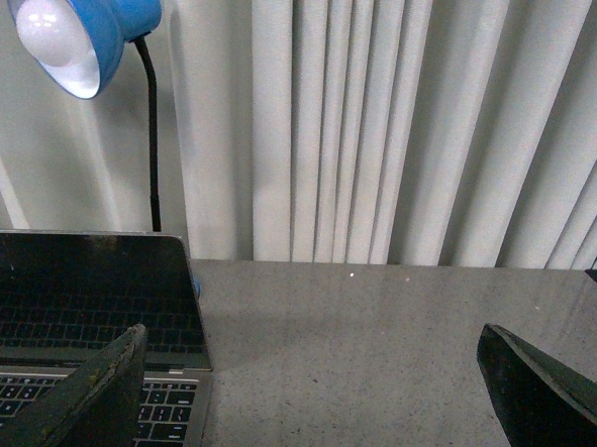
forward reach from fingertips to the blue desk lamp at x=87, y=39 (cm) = 32.0
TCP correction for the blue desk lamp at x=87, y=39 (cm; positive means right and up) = [-17.4, 5.2]
